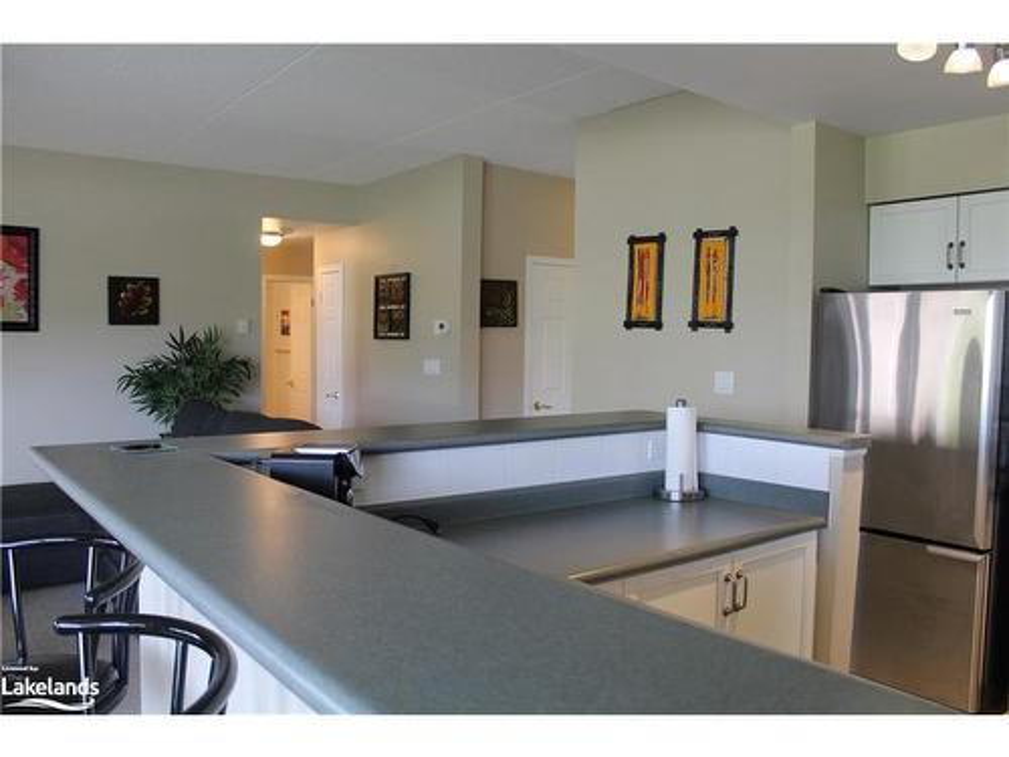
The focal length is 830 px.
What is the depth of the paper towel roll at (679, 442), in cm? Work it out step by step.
Edges: (679, 399), (682, 495)
Actual span ~ 32.1 cm
Apparent span = sqrt((682 - 679)**2 + (495 - 399)**2) = 96 px
Depth = focal length * actual span / apparent span = 830 * 32.1 / 96 = 277.5 cm
